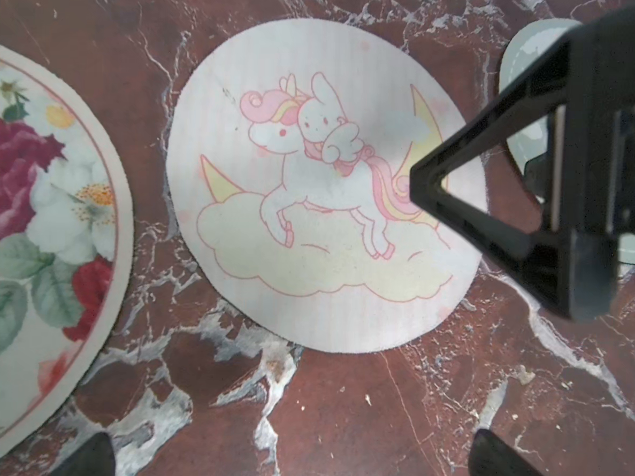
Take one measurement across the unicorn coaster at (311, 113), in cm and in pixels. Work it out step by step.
Real size ≈ 17.6 cm
Edge pixels: (299, 19), (340, 351)
Size in pixels = √((340 − 299)² + (351 − 19)²) = 335 px
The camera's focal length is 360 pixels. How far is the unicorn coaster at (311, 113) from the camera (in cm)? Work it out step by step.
Distance from the camera = focal length × real size ÷ size in pixels = 360 × 17.6 ÷ 335 = 18.9 cm
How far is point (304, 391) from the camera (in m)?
0.164
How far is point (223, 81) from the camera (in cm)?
18.9
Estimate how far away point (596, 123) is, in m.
0.080
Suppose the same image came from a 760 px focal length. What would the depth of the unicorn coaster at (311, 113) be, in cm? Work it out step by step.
Distance from the camera = focal length × real size ÷ size in pixels = 760 × 17.6 ÷ 335 = 39.9 cm
